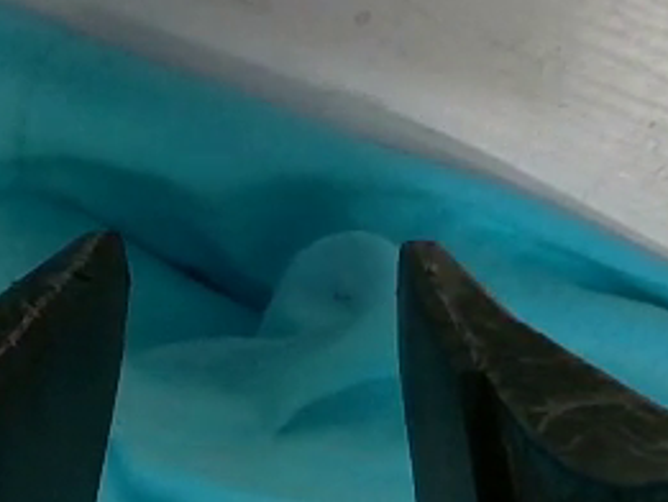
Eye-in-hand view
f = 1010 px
- Which has more distance from the camera: the spot at pixel (101,139) or the spot at pixel (641,495)?
- The spot at pixel (101,139)
- Length of the straight line joining the spot at pixel (610,398) and the spot at pixel (357,352) in centimeters? Round it.
- 9 cm
- Distance of the spot at pixel (101,139) relative to the spot at pixel (190,308) in centimeters? Round it.
- 4 cm
- Checking: how far is the spot at pixel (357,352) from my camera right now in centimeters? Round it.
- 18 cm
- Work out how far the spot at pixel (610,398) is from the camera's viewpoint. Give it in centimeters. Round it.
- 9 cm
- how far between the spot at pixel (492,119) and the spot at pixel (177,113)
Give it in centimeters. Round it.
- 6 cm
